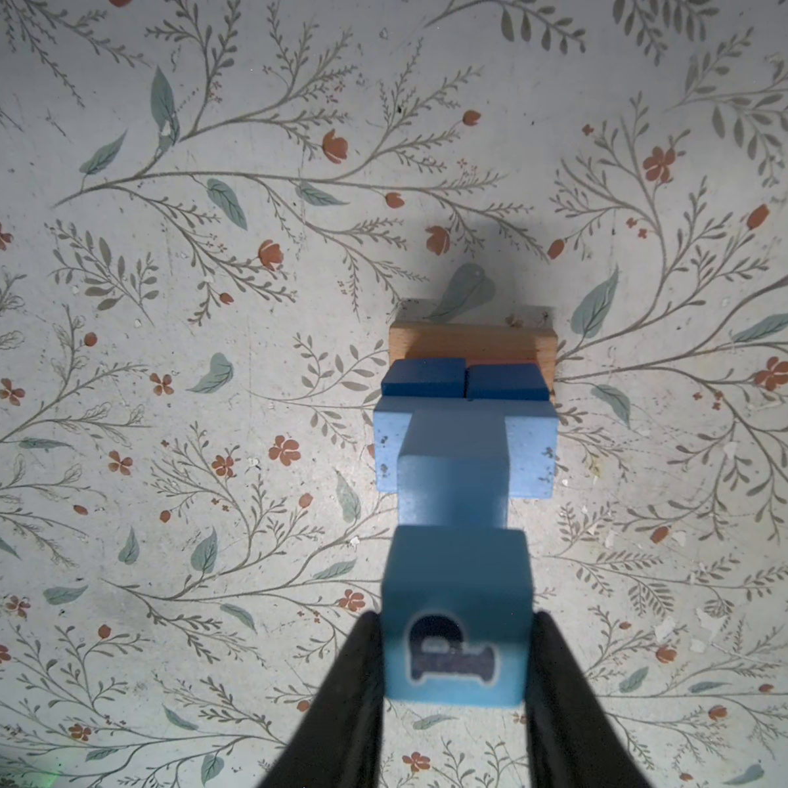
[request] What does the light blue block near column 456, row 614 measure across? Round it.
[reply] ~3 centimeters.
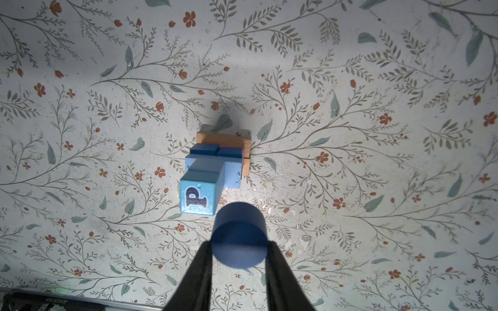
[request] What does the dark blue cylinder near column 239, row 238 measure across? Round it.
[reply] ~3 centimeters.
